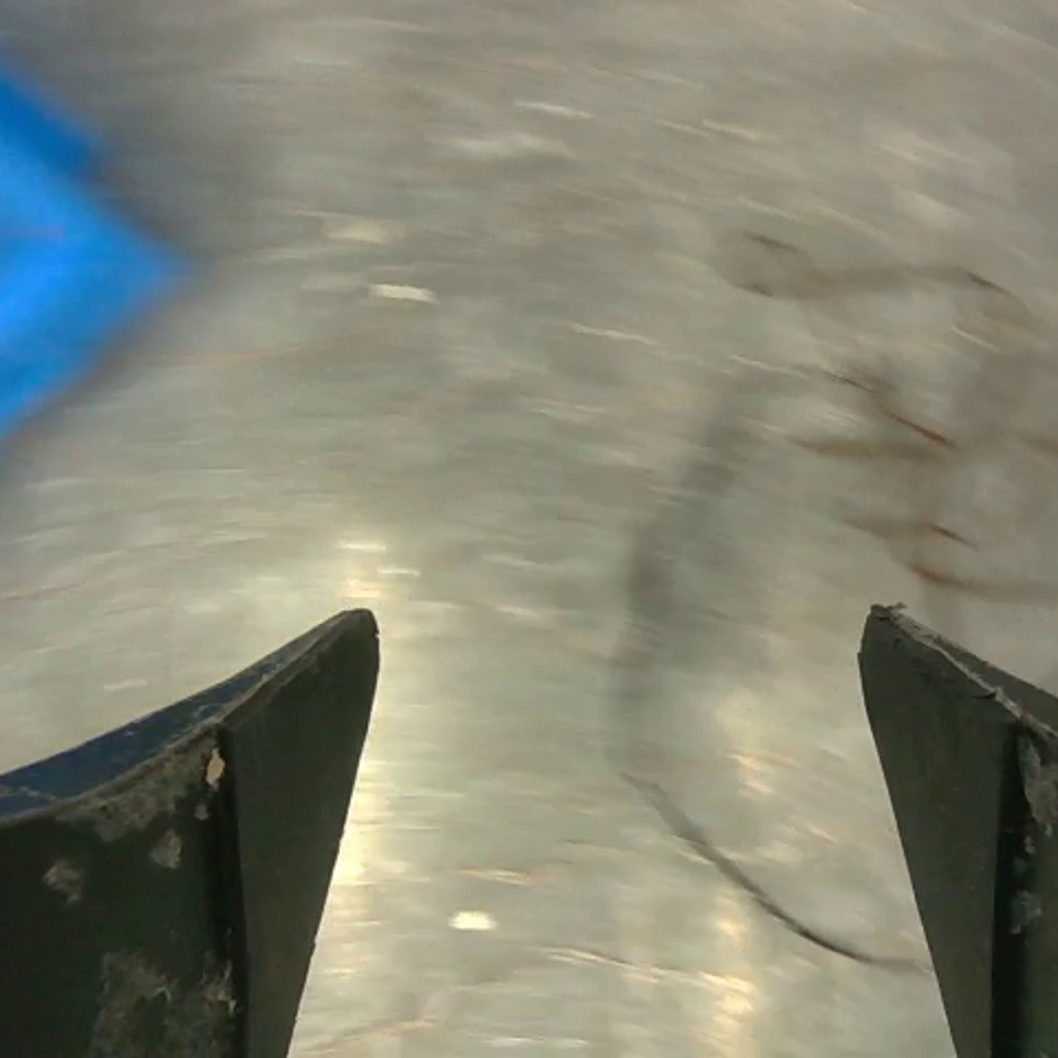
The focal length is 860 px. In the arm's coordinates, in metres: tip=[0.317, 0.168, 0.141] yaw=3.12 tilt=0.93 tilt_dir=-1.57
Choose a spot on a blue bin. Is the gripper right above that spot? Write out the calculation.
Blue bin: pixel (38, 274)
Going straight down, the gripper lands at: (633, 605)
Offset right in the picture ≈ -0.159 m
Offset up in the picture ≈ 0.093 m
Picture right, in the arm's axes = (cos(yaw), sin(yaw)) = (cos(3.12), sin(3.12)) = (-1.000, 0.022)
Picture up, in the arm's axes = (-sin(yaw), cos(yaw)) = (-0.022, -1.000)
Move = offset right × picture right + offset up × picture up = -0.159 × (-1.000, 0.022) + 0.093 × (-0.022, -1.000) = (0.157, -0.096) m
New position = tip + move = (0.317, 0.168) + (0.157, -0.096) = (0.474, 0.072) m
Distance to move = √(0.157² + (-0.096)²) = 0.184 m
Lined up (within 0.02 m)? 0.184 ≥ 0.02, so no
